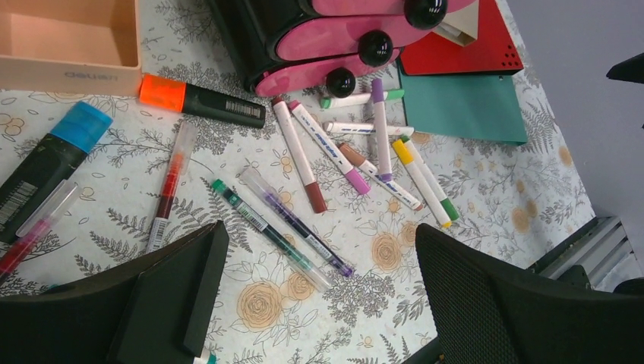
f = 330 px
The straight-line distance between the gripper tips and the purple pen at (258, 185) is 157 mm.
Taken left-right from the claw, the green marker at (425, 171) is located 126 mm right.
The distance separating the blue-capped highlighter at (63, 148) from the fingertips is 198 mm.
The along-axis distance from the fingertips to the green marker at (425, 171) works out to 187 mm.
